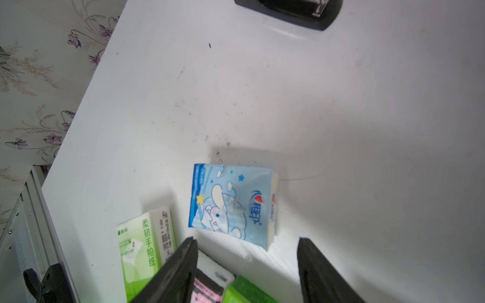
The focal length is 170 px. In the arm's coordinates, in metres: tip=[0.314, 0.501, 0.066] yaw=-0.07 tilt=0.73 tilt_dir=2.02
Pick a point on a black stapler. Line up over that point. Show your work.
Black stapler: pixel (312, 14)
Going straight down, the gripper lands at: (259, 233)
Gap right in the image ≈ 0.043 m
Gap up in the image ≈ 0.158 m
Image right, in the arm's axes = (cos(yaw), sin(yaw)) = (cos(-0.07), sin(-0.07)) = (0.998, -0.070)
Image up, in the arm's axes = (-sin(yaw), cos(yaw)) = (0.070, 0.998)
Move = gap right × image right + gap up × image up = 0.043 × (0.998, -0.070) + 0.158 × (0.070, 0.998) = (0.054, 0.155) m
New position = tip + move = (0.314, 0.501) + (0.054, 0.155) = (0.368, 0.656) m
Distance to move = √(0.054² + 0.155²) = 0.164 m
Lined up already (within 0.02 m)? 0.164 ≥ 0.02, so no
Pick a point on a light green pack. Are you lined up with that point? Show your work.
Light green pack: pixel (145, 234)
Going straight down, the gripper lands at: (259, 233)
Gap right in the image ≈ -0.112 m
Gap up in the image ≈ -0.013 m
Image right, in the arm's axes = (cos(yaw), sin(yaw)) = (cos(-0.07), sin(-0.07)) = (0.998, -0.070)
Image up, in the arm's axes = (-sin(yaw), cos(yaw)) = (0.070, 0.998)
Move = gap right × image right + gap up × image up = -0.112 × (0.998, -0.070) + (-0.013) × (0.070, 0.998) = (-0.113, -0.005) m
New position = tip + move = (0.314, 0.501) + (-0.113, -0.005) = (0.201, 0.496) m
Distance to move = √((-0.113)² + (-0.005)²) = 0.113 m
Lined up (within 0.02 m)? 0.113 ≥ 0.02, so no
